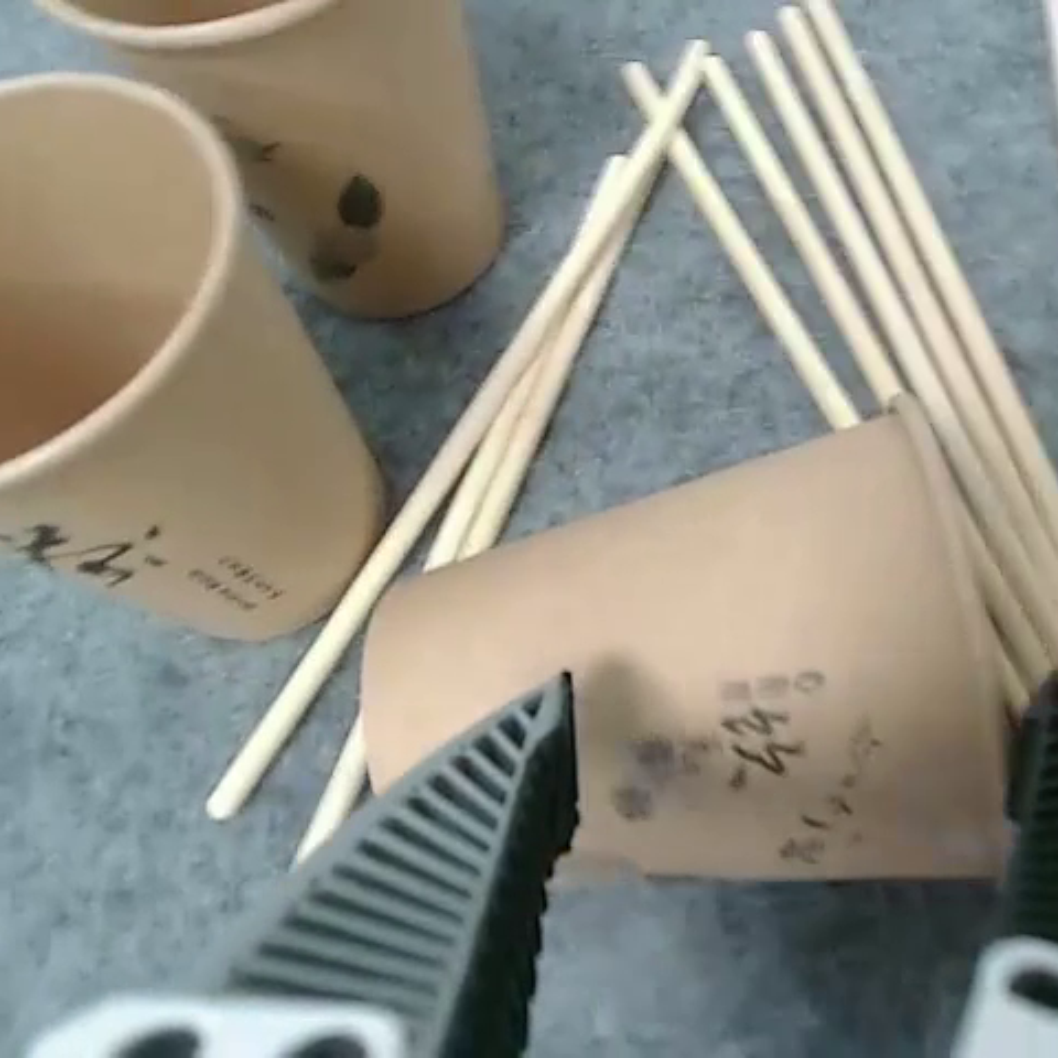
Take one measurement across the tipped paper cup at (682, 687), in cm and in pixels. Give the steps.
Real span ≈ 5.5 cm
Endpoints: (617, 507), (752, 877)
Span in the image = √((752 − 617)² + (877 − 507)²) = 394 px
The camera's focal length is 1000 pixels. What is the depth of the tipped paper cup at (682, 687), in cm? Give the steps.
Depth = focal length × real span / span in the image = 1000 × 5.5 / 394 = 14.0 cm
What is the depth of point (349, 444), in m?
0.192
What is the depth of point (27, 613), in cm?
21.1
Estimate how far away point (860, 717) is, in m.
0.121
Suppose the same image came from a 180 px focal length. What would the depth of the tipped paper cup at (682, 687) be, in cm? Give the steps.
Depth = focal length × real span / span in the image = 180 × 5.5 / 394 = 2.5 cm
